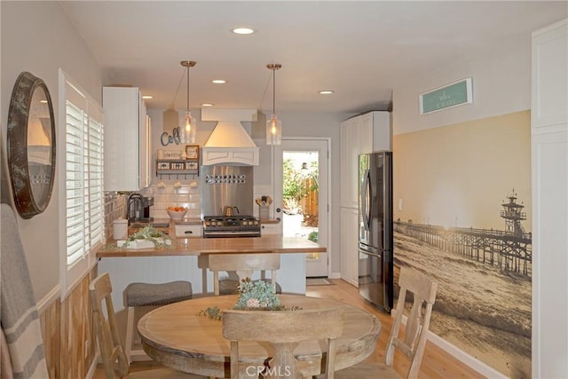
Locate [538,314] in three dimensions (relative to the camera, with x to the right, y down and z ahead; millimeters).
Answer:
(1632, 803, 3420)

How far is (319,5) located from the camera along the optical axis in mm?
2928

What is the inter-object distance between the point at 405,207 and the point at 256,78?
195 cm

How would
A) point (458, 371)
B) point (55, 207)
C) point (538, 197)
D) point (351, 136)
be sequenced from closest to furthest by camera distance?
point (55, 207)
point (538, 197)
point (458, 371)
point (351, 136)

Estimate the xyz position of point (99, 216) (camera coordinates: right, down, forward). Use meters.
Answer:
(-1.45, 0.21, 4.19)

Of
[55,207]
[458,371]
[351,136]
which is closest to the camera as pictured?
[55,207]

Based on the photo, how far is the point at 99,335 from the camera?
244 centimetres

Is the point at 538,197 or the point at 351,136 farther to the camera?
the point at 351,136

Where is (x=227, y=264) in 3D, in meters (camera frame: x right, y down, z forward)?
(-0.36, 0.48, 3.39)

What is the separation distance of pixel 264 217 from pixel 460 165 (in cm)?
358

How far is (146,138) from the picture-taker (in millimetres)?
5527

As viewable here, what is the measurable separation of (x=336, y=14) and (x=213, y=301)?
181cm

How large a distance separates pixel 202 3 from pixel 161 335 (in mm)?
1751

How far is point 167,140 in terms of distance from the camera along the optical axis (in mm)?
7258

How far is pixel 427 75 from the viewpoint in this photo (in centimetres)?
486

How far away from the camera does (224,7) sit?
2.97 metres

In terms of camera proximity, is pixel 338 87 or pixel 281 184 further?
pixel 281 184

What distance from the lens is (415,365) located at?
99.5 inches

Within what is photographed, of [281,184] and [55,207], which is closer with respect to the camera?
[55,207]

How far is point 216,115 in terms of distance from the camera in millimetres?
7059

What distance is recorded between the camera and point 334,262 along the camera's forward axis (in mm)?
7746

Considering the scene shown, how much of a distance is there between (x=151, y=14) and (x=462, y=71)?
8.34 feet

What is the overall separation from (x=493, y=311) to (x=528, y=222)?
0.77 metres
